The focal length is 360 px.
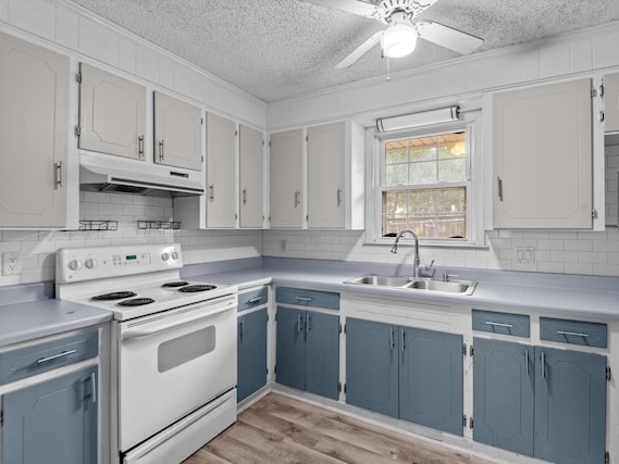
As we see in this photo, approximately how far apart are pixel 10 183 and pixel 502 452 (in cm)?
297

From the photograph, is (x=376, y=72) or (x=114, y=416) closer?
(x=114, y=416)

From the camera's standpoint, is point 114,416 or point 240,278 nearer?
point 114,416

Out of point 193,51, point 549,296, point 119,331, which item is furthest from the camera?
point 193,51

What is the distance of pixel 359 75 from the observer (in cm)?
286

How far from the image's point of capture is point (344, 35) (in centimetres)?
224

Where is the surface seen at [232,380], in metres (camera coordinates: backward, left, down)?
(-2.44, 0.52, 1.01)

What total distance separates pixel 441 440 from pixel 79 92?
2967 mm

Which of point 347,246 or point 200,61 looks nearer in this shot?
point 200,61

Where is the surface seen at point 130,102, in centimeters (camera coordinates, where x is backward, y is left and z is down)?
(-225, 111, -81)

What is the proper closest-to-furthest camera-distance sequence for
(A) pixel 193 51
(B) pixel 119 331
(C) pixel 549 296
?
1. (B) pixel 119 331
2. (C) pixel 549 296
3. (A) pixel 193 51

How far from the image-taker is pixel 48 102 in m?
1.86

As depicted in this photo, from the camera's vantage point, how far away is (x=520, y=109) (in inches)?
90.1

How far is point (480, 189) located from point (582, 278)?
0.91 metres

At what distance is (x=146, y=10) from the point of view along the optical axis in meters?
2.04

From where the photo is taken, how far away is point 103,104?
6.91 ft

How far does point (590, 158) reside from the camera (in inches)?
82.1

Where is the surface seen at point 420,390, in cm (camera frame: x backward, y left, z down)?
(-228, -72, 102)

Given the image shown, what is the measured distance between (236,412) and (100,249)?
142 centimetres

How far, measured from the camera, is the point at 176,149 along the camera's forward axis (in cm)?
254

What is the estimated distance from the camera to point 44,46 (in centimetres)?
186

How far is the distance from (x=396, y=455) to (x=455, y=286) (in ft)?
3.98

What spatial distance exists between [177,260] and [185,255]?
0.24m
